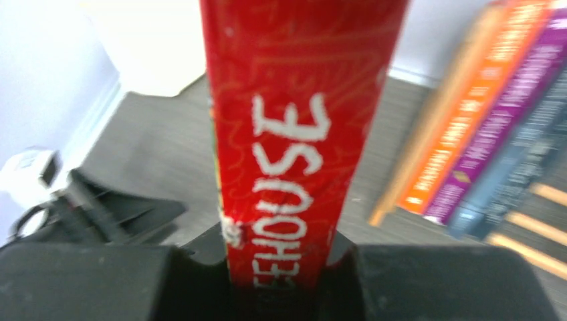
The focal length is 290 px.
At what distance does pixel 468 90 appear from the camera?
228 millimetres

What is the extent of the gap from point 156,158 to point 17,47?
269 millimetres

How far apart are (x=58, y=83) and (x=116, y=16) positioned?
0.164 meters

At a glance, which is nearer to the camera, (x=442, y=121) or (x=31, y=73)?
(x=442, y=121)

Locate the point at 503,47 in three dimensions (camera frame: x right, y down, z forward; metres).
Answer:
(0.162, -0.085, 0.208)

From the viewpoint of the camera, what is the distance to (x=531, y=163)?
9.06 inches

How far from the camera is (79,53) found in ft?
1.774

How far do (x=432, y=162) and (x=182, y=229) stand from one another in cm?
36.3

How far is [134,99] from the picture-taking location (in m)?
0.545

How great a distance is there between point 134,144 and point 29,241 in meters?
0.268

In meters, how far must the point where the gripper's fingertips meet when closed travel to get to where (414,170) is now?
0.180

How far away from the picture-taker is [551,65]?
0.649 ft

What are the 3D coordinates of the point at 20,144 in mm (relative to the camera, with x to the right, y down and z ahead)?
(-457, -34, 503)

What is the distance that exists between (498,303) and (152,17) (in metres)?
0.581

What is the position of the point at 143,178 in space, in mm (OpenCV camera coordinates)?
(-233, 24, 491)

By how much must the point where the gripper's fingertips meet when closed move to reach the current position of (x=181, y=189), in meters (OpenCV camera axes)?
(-0.158, 0.024, 0.323)

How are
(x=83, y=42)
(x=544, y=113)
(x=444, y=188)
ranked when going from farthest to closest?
(x=83, y=42), (x=444, y=188), (x=544, y=113)

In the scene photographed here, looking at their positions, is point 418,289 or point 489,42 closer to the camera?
point 418,289

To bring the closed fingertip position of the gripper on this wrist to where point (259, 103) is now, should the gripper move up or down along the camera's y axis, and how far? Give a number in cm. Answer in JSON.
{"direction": "up", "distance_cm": 2.7}

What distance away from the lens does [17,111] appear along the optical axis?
0.481 meters

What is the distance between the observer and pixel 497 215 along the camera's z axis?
25.2 cm

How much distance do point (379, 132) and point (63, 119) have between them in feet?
1.924

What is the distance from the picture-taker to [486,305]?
0.030m

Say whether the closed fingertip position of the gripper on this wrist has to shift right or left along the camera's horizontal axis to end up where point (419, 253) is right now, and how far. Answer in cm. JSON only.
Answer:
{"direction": "right", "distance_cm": 1.9}

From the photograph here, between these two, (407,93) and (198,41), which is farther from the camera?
(198,41)

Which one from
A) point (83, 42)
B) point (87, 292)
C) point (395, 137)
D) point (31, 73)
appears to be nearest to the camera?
point (87, 292)

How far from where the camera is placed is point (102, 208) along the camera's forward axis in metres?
0.290
